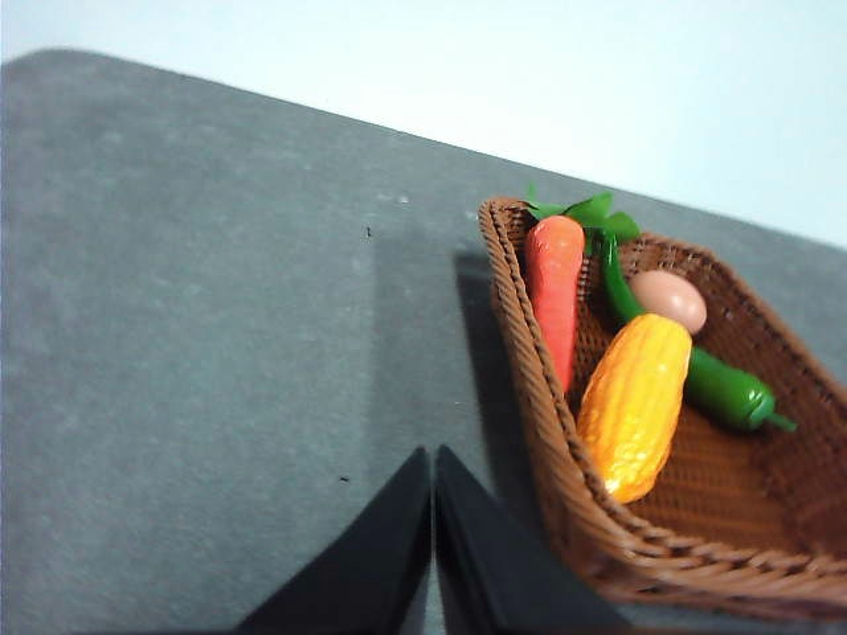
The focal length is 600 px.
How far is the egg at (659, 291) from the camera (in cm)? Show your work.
Real size: about 5.7 cm
Opposite edges: (632, 278), (707, 316)
Size in the image = sqrt((707 - 632)^2 + (316 - 278)^2) = 84 px
Depth = focal length * real size / size in the image = 600 * 5.7 / 84 = 40.7 cm
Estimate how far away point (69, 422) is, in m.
0.255
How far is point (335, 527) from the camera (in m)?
0.249
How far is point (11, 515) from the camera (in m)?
0.215
